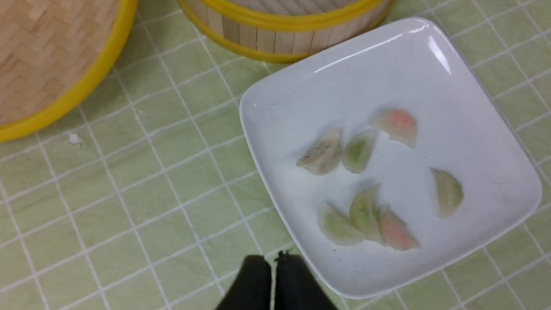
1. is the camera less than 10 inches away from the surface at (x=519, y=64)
no
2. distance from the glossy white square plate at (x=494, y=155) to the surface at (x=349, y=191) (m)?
Looks like 0.148 metres.
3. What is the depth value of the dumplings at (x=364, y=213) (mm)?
The depth is 444 millimetres.
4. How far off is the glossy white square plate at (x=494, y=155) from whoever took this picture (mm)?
The camera is 473 millimetres from the glossy white square plate at (x=494, y=155).
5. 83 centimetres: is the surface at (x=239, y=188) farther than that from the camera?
no
